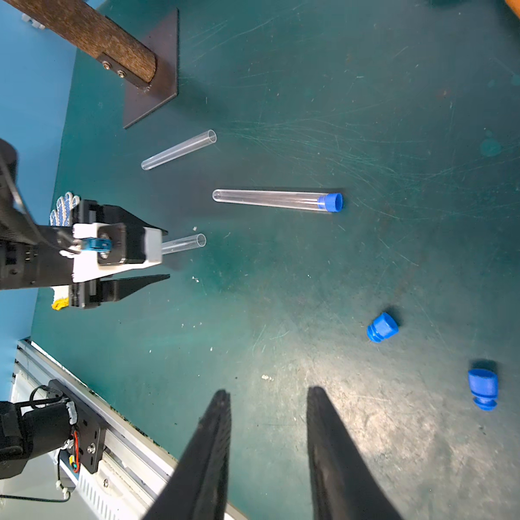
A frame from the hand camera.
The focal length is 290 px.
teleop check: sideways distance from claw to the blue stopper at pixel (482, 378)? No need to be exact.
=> 6 inches to the right
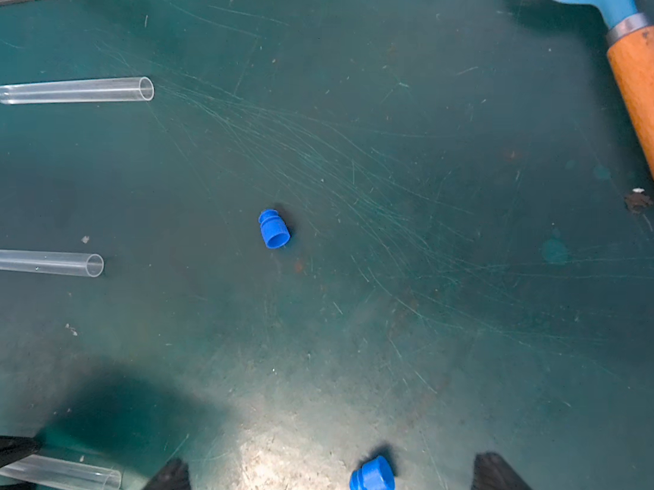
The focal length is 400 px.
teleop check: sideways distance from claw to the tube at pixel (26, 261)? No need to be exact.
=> 9 inches to the left
